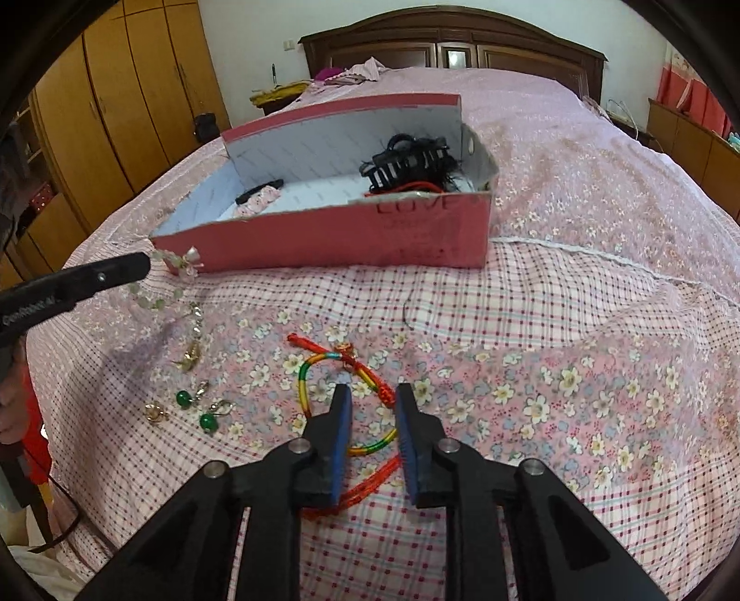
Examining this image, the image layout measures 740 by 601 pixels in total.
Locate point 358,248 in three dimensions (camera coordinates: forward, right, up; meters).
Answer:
(0.166, -0.007, 0.043)

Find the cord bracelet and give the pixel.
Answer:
(323, 365)

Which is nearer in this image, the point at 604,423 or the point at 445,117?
the point at 604,423

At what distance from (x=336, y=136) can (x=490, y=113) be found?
1.449 ft

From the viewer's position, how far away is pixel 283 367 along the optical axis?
140mm

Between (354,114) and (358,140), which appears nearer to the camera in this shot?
(354,114)

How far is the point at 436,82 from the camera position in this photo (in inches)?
37.25

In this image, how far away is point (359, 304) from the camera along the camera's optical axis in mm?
162

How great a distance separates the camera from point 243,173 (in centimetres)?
29.7

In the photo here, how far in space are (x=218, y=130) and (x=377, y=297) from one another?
8.326ft

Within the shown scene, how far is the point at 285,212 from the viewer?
150 millimetres

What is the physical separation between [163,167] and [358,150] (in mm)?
2091

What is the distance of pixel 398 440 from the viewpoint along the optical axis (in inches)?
4.20

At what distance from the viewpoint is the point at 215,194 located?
0.882 ft

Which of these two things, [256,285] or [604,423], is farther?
[256,285]

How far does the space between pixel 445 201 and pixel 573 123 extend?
723mm

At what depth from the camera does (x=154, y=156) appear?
129.8 cm

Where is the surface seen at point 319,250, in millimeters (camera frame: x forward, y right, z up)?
(172, -32, 43)
